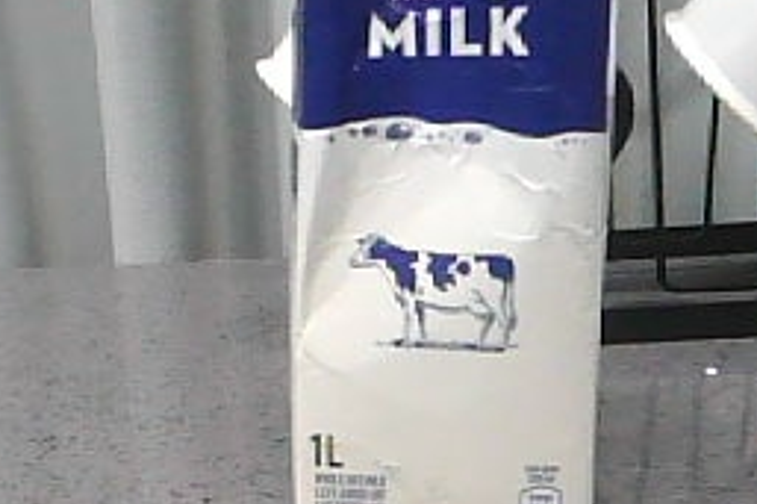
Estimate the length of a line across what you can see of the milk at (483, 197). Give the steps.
Real size ~ 6.9 cm
Edge pixels: (298, 197), (605, 197)
Size in pixels = 605 - 298 = 307 px
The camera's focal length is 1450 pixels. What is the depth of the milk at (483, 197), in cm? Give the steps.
Distance from the camera = focal length * real size / size in pixels = 1450 * 6.9 / 307 = 32.6 cm
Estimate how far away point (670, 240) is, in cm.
64.6
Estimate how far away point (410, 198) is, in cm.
33.3
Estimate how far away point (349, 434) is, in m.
0.35
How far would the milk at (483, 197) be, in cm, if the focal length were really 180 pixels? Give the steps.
Distance from the camera = focal length * real size / size in pixels = 180 * 6.9 / 307 = 4.0 cm
